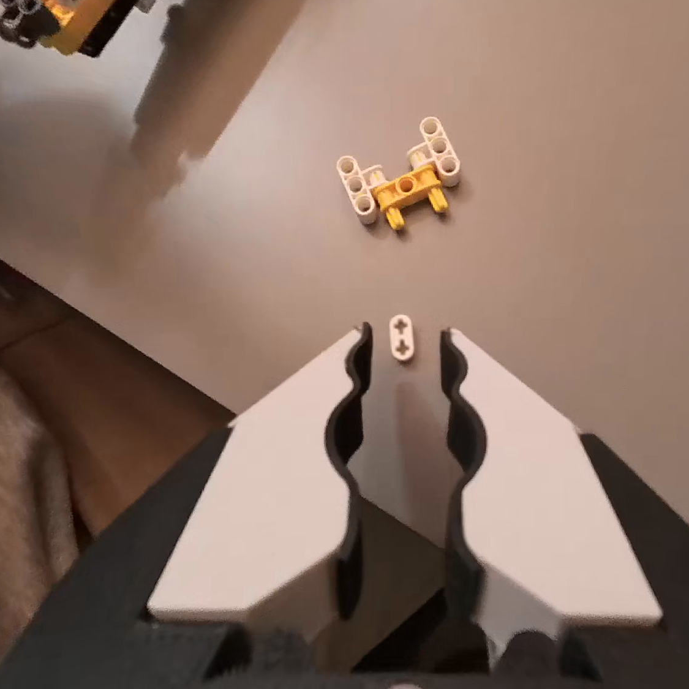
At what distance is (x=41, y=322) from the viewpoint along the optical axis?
292 millimetres

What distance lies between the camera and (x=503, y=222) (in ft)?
0.555

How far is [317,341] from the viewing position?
177 millimetres

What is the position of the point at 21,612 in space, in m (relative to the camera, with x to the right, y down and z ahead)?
(-0.126, 0.109, 0.211)

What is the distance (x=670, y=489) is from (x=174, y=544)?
14.3 centimetres

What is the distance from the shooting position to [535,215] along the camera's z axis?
6.57 inches

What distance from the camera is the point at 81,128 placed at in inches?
8.62

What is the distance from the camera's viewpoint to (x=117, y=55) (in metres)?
0.222

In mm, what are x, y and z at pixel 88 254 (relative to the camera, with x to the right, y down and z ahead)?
(-94, -33, 207)

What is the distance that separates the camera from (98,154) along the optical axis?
0.215 m

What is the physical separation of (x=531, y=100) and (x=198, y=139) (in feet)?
0.413

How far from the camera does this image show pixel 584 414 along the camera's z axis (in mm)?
150

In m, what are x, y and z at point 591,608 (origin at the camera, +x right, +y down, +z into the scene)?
(0.032, 0.034, 0.058)

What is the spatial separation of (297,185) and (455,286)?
71 millimetres

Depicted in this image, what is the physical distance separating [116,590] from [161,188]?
0.552 feet

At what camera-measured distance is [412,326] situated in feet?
0.549
